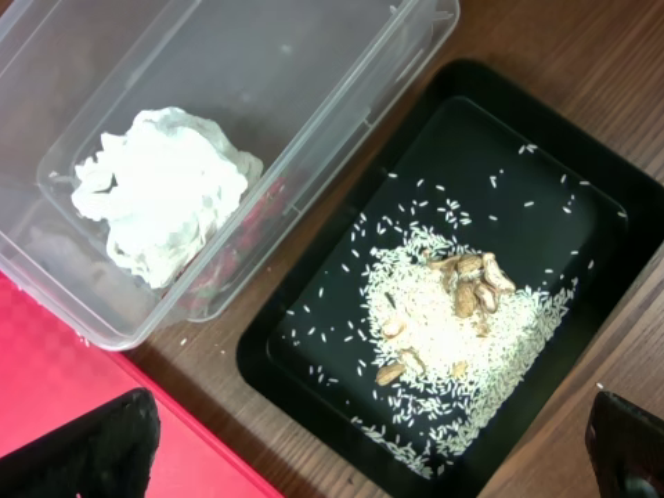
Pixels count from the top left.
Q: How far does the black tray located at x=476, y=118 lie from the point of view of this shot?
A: Somewhere near 33.7 centimeters.
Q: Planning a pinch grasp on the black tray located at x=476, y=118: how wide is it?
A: Best guess: 27.2 centimeters.
